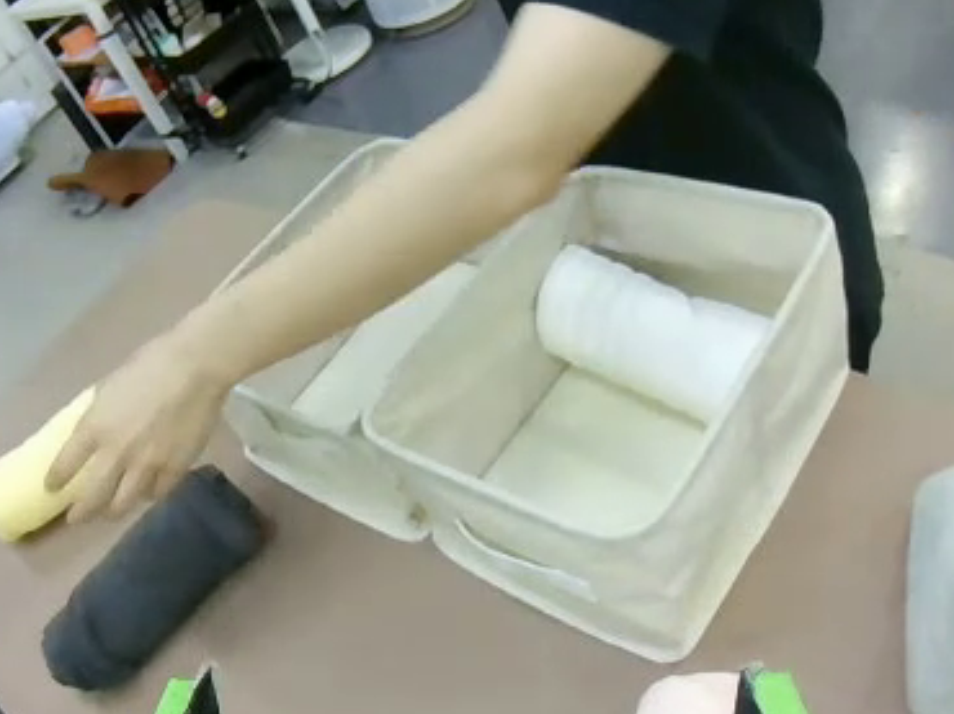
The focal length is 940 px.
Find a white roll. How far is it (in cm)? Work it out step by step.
Pixel: (666, 344)
Opposite edges: (623, 386), (664, 283)
Size in pixels = √((664 - 623)² + (386 - 283)²) = 111 px
True size ≈ 8.1 cm
Distance = focal length × true size / size in pixels = 940 × 8.1 / 111 = 68.6 cm
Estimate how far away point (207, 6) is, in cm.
293.3
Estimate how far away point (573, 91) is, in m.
0.537
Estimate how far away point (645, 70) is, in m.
0.544
